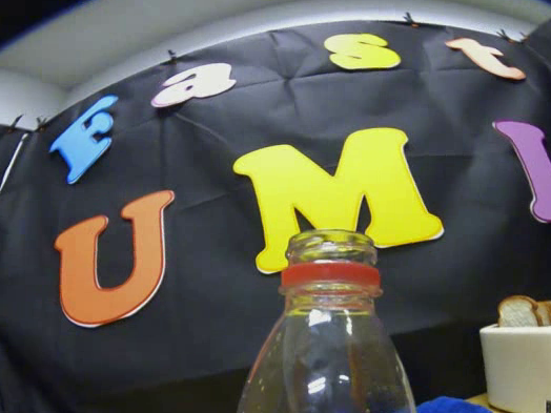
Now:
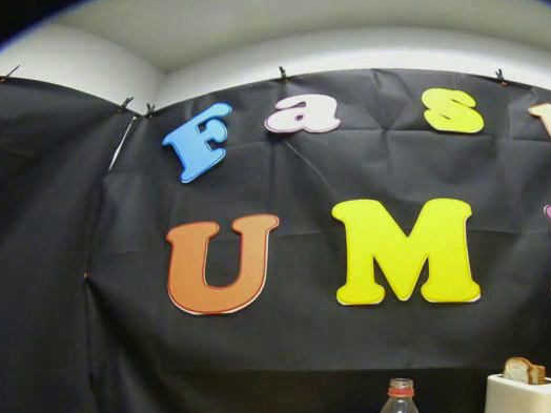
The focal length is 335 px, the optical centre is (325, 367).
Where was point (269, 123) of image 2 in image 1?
[157, 100]
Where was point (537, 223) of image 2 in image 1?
[489, 142]
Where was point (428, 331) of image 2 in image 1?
[385, 286]
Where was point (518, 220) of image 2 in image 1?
[466, 141]
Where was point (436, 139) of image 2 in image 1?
[349, 78]
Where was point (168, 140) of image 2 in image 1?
[55, 145]
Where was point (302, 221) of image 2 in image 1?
[201, 188]
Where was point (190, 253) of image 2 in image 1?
[80, 256]
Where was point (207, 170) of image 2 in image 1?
[93, 164]
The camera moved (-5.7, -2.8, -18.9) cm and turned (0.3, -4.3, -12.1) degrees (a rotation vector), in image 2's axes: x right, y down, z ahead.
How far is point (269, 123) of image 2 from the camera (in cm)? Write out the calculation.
In image 1: (157, 100)
Lens distortion: too large to triangulate
Depth by eye ≈ 69.7 cm
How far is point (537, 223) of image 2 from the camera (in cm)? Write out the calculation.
In image 1: (489, 142)
Lens distortion: too large to triangulate
Depth by eye ≈ 64.4 cm
